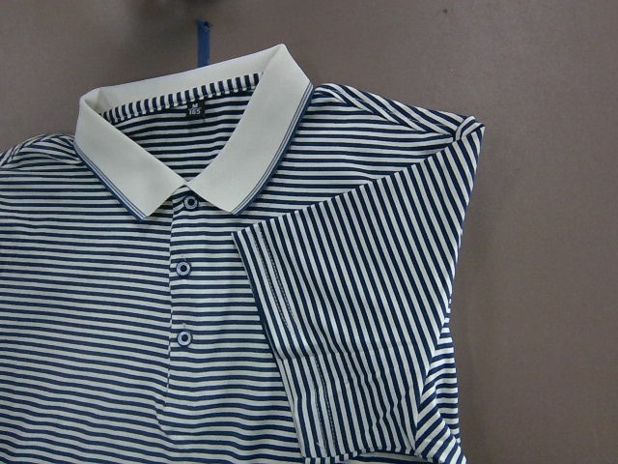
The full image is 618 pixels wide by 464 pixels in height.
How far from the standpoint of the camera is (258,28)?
0.350 metres

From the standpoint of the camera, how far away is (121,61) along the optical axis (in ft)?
1.203

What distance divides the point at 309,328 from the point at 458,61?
21.5 cm

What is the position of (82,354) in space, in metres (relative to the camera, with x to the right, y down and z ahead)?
(-0.169, 0.092, 0.331)

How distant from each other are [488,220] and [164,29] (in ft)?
0.960

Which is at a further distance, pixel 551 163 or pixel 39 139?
pixel 39 139

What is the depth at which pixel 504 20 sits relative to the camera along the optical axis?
0.315 metres

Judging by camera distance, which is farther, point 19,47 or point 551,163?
point 19,47

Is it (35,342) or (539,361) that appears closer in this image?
(539,361)

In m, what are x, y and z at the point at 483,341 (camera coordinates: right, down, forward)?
(0.112, 0.072, 0.290)

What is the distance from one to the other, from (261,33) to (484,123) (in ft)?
0.598

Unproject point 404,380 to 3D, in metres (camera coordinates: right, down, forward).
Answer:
(0.058, 0.093, 0.277)

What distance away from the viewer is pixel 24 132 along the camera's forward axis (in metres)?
0.373

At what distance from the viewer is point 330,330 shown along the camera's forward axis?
299 mm

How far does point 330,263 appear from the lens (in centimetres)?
31.1

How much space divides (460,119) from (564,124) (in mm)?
70

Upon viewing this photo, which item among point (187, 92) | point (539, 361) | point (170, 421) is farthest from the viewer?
point (187, 92)

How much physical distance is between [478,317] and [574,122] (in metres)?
0.145

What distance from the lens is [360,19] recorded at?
33.5cm

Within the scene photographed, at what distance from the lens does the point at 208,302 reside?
31.8cm

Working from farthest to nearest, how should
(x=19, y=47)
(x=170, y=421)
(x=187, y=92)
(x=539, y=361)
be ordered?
(x=19, y=47), (x=187, y=92), (x=170, y=421), (x=539, y=361)

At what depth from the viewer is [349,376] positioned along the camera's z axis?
11.63 inches

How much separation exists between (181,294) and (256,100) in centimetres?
15.1
